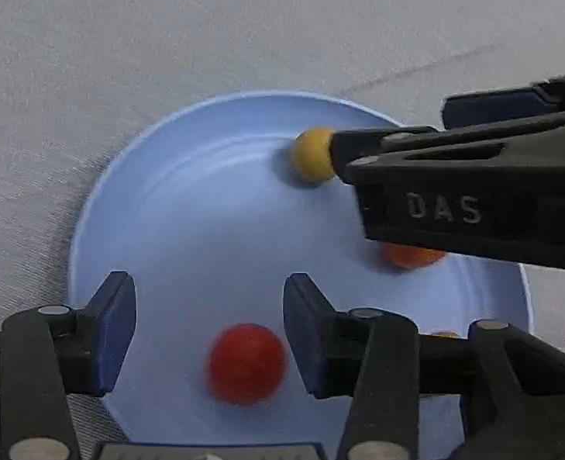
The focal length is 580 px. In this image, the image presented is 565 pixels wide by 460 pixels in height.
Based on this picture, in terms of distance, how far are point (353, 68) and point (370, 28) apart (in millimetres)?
44

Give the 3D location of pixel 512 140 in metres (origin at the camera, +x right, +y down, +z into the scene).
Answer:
(0.051, -0.018, 0.118)

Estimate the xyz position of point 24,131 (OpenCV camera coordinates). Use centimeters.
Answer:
(-12.5, -4.6, 25.8)

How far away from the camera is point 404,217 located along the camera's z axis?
13.6cm

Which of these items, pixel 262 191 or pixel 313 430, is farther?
pixel 262 191

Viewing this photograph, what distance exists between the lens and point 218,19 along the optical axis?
326 millimetres

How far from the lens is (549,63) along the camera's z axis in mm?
390

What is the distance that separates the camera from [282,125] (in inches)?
11.04

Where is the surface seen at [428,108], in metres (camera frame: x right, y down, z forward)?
(0.088, -0.070, 0.332)

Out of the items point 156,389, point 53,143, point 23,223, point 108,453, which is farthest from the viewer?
point 53,143

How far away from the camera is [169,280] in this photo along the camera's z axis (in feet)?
0.776

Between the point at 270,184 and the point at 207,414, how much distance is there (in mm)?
112

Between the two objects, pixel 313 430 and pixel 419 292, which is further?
pixel 419 292

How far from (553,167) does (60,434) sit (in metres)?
0.088

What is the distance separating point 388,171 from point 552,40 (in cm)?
35.8

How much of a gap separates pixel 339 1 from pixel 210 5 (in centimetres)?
8.9

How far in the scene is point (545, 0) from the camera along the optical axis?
43.3cm

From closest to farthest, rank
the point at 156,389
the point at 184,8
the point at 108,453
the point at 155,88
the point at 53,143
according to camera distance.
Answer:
the point at 108,453 → the point at 156,389 → the point at 53,143 → the point at 155,88 → the point at 184,8

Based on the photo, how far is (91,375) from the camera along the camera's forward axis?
9.9cm

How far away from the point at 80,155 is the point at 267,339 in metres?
0.126

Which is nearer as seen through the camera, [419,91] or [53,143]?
[53,143]

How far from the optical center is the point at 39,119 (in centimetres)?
26.3

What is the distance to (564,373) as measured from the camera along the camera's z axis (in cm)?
8.2
